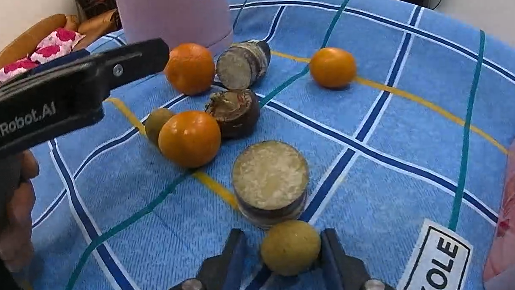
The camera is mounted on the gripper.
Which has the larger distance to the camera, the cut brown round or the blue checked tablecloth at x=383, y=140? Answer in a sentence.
Comparing how far the cut brown round and the blue checked tablecloth are from the camera, the farther is the blue checked tablecloth.
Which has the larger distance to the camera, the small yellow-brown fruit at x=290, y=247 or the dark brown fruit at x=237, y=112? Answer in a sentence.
Comparing how far the small yellow-brown fruit at x=290, y=247 and the dark brown fruit at x=237, y=112 are from the camera, the farther is the dark brown fruit.
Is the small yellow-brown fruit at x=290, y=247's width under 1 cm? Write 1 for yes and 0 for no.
0
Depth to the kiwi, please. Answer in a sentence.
From where the picture was taken, the kiwi is about 16.6 cm away.
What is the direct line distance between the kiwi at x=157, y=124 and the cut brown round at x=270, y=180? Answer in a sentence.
Taking depth into account, the kiwi and the cut brown round are 10.4 cm apart.
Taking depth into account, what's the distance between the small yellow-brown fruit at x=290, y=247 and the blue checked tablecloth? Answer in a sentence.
The segment joining the small yellow-brown fruit at x=290, y=247 and the blue checked tablecloth has a length of 10.9 cm.
